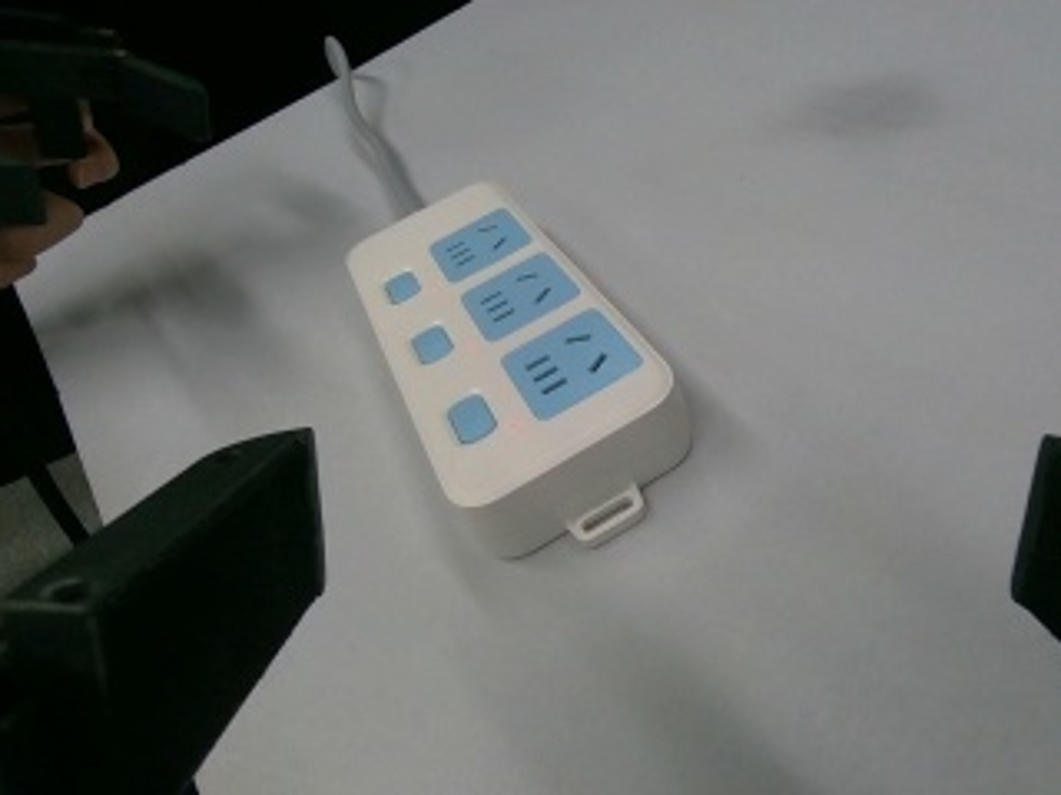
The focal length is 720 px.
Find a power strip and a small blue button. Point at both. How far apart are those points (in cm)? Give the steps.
Power strip: at (538, 385), depth ~ 20.7 cm
Small blue button: at (469, 415), depth ~ 20.7 cm
Gap across the image ~ 2.2 cm
Depth gap = 20.7 - 20.7 = 0.0 cm
Total distance = sqrt(gap across the image**2 + depth gap**2) = sqrt(2.2**2 + 0.0**2) = 2.2 cm
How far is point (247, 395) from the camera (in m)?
0.30
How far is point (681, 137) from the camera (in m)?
0.34
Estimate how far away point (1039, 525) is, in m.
0.08
